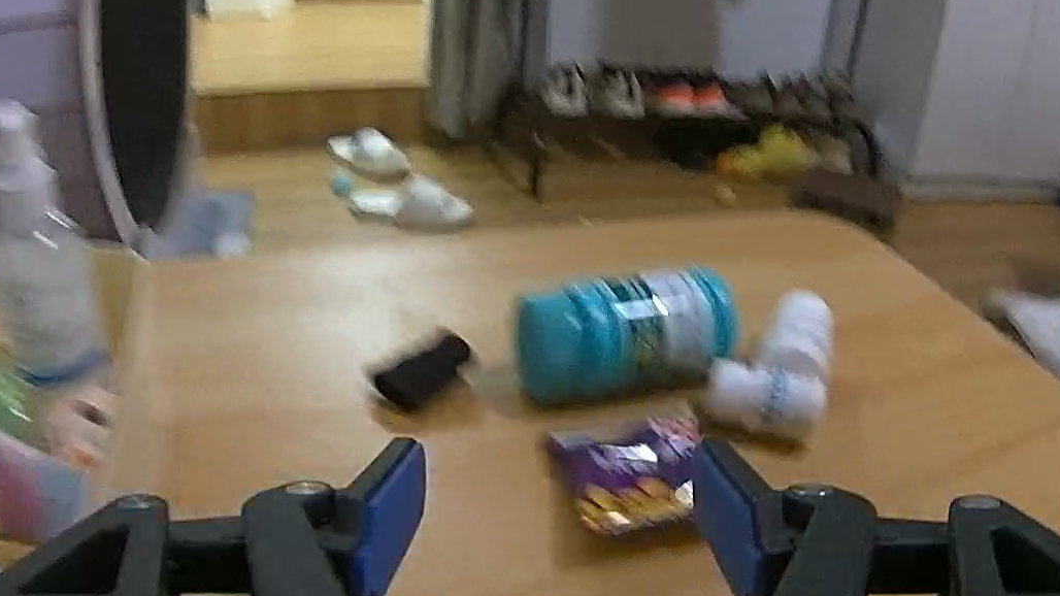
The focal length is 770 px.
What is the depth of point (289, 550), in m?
0.09
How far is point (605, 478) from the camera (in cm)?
26.1
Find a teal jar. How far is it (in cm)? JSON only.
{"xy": [589, 338], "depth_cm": 30.5}
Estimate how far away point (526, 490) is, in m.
0.28
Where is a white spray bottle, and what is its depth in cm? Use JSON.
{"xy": [39, 264], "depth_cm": 21.3}
